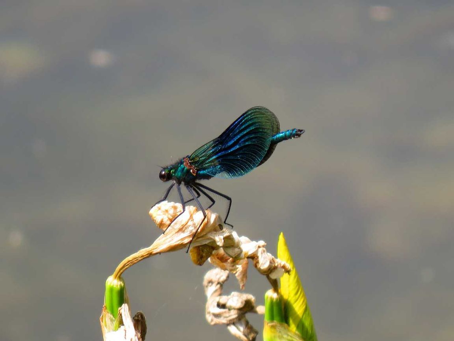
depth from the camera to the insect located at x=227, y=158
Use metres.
Around 0.273 m.
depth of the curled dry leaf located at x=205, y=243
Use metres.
Around 0.221 m.
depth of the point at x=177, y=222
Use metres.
Around 0.221 m.
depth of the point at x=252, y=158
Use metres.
Around 0.271 m.
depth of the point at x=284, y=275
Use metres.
Around 0.232 m.
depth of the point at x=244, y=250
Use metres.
Around 0.225 m.
